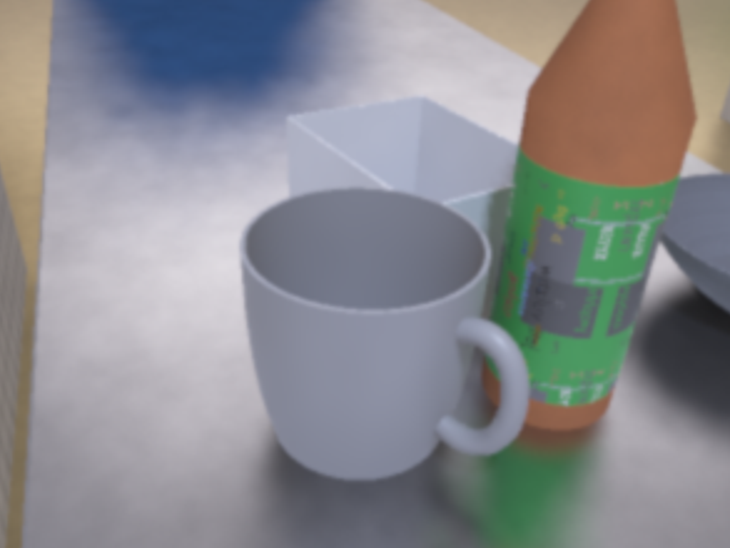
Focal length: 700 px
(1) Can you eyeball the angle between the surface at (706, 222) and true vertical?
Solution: ~47°
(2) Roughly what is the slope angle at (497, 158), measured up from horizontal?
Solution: ~90°
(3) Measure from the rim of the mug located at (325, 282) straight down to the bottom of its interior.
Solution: ~84 millimetres
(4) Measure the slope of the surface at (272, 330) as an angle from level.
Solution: ~89°
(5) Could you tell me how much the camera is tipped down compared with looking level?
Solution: ~33°
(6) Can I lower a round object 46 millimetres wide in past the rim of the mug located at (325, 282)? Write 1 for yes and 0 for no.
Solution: 1
